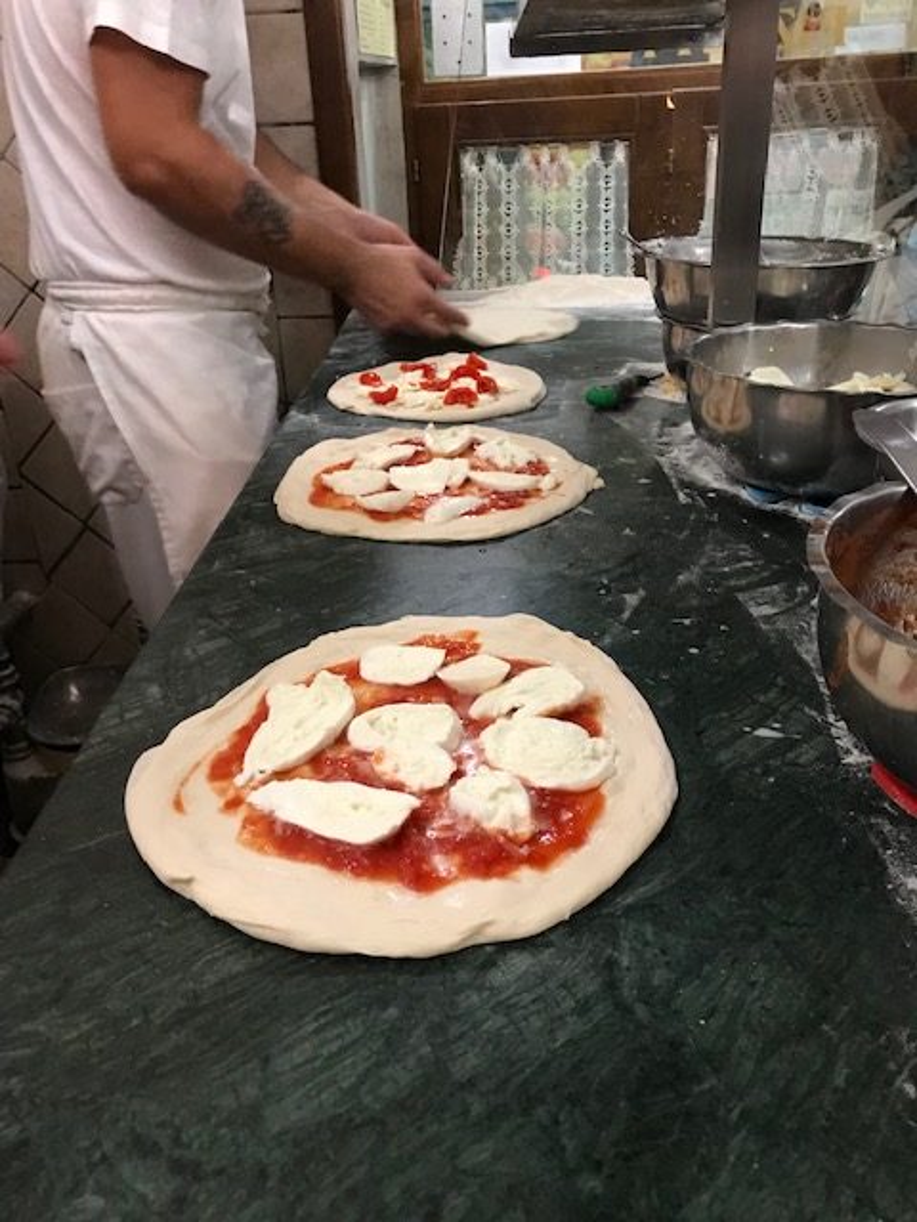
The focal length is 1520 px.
### Among the raw pizza with sauce and mozzarella near (409,787) and the mozzarella slice near (337,808), which one is larger lengthwise?
bigger is the raw pizza with sauce and mozzarella

